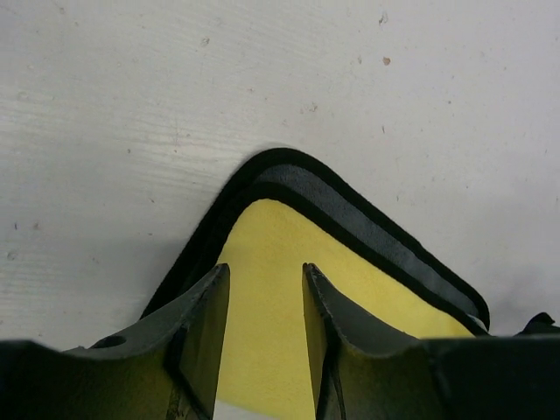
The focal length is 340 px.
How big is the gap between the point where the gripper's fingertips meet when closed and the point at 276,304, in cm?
8.1

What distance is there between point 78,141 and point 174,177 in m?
0.048

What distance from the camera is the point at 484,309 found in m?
0.319

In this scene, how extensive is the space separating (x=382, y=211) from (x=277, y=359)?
12.8 centimetres

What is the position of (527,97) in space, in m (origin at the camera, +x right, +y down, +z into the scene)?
(0.228, -0.109, 0.318)

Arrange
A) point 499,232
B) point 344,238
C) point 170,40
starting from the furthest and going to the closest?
point 499,232 > point 344,238 > point 170,40

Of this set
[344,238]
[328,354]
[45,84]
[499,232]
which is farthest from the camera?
[499,232]

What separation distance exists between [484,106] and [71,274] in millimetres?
327

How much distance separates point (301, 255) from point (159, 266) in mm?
89

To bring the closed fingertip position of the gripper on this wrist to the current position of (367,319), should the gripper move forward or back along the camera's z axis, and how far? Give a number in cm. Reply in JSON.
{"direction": "back", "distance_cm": 6.1}

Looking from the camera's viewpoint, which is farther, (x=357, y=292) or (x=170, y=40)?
(x=357, y=292)

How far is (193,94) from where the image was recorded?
0.184 meters

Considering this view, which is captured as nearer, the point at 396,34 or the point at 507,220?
the point at 396,34

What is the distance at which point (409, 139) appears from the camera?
257 mm

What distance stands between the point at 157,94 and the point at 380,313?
0.216 metres

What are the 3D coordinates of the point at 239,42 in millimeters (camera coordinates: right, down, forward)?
(-26, -96, 191)

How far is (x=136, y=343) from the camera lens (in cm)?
7.0

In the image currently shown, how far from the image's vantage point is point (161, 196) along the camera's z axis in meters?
0.182

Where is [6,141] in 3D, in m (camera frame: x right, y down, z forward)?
(-0.124, -0.032, 0.150)

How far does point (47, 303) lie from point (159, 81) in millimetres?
123

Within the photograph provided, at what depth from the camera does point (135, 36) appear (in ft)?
0.551

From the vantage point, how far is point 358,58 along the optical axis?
0.748ft

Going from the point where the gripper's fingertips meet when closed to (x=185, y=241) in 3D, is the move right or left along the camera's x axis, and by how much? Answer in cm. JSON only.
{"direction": "left", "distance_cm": 4.8}

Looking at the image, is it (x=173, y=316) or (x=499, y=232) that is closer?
(x=173, y=316)

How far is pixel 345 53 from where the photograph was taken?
0.223 meters

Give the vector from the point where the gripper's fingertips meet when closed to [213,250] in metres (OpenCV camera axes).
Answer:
(-0.034, -0.003, 0.049)

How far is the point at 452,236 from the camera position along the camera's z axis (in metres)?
0.291
